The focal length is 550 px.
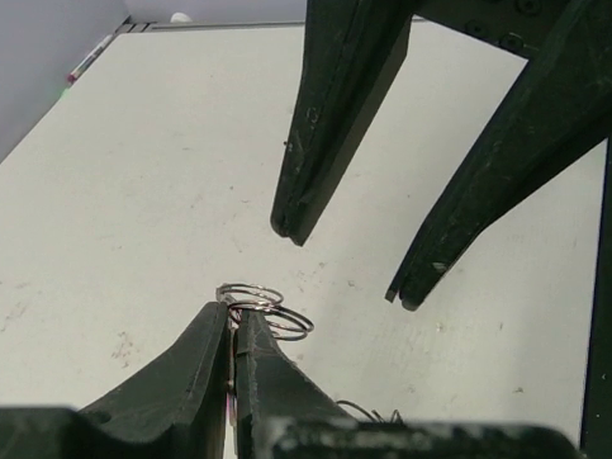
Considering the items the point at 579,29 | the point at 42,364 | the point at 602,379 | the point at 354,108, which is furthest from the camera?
the point at 42,364

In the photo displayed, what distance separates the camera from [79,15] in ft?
2.82

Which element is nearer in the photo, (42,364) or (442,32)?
(42,364)

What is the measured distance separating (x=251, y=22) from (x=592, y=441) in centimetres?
75.7

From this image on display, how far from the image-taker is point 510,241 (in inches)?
18.32

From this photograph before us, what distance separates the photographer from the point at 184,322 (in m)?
0.47

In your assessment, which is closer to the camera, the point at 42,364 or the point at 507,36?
the point at 507,36

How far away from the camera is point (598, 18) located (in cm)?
10.0

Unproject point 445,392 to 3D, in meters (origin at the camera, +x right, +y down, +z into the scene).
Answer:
(0.096, 0.114, 0.389)

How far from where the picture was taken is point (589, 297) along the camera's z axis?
0.42m

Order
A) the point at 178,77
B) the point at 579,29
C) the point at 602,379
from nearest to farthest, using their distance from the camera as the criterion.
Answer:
the point at 579,29, the point at 602,379, the point at 178,77

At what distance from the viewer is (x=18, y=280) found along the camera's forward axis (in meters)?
0.55

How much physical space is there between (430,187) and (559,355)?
0.19 meters

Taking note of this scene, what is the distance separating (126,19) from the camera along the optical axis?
96.1cm

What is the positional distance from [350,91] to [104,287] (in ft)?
1.49

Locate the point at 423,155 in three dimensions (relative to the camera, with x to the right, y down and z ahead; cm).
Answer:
(11.3, -7.2, 55.4)

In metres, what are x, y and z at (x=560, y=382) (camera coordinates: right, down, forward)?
(0.170, 0.103, 0.380)

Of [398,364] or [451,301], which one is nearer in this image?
[398,364]

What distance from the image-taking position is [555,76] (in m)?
0.11

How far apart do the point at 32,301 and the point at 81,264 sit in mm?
61

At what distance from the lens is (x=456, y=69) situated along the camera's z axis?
2.087 ft

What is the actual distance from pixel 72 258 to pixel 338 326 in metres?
0.30

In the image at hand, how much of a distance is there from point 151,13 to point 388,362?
30.75 inches
